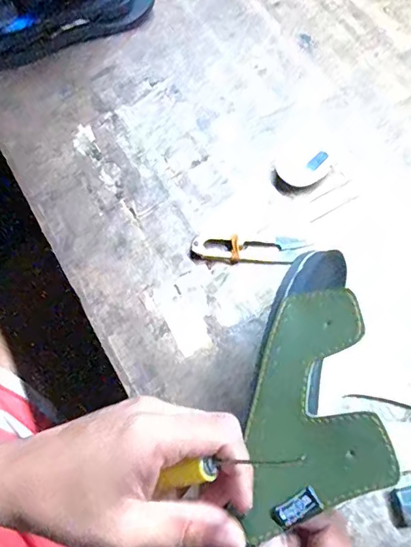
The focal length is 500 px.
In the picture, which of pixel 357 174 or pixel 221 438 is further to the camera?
pixel 357 174

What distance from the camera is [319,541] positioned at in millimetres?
270

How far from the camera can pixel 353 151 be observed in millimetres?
458

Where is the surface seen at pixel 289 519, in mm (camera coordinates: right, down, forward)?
(43, 127, 263)

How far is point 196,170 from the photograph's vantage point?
45.1 centimetres

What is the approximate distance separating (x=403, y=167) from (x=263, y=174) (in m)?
0.126

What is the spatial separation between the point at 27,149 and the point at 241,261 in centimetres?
22.3

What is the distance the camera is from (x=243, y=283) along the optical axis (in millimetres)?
406

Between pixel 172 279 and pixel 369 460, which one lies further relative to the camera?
pixel 172 279

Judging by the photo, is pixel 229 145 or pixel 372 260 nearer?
pixel 372 260

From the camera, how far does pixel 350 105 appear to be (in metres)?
0.478

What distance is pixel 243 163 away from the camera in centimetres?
45.5

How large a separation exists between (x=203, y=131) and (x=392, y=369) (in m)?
0.264

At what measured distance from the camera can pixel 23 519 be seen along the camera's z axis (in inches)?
10.27

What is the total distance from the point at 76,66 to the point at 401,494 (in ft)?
1.517

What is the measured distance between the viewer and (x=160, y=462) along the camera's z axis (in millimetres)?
251

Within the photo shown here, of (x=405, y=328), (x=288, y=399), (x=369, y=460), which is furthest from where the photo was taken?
(x=405, y=328)

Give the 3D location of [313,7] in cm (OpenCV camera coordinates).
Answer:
(11.3, -28.0, 52.6)

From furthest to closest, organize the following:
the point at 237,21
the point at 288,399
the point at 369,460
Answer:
the point at 237,21, the point at 288,399, the point at 369,460

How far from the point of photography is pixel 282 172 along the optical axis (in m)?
0.450

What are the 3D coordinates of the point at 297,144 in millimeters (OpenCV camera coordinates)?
(84, -119, 463)

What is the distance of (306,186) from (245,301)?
12.4 centimetres

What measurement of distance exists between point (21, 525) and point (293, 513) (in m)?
0.142
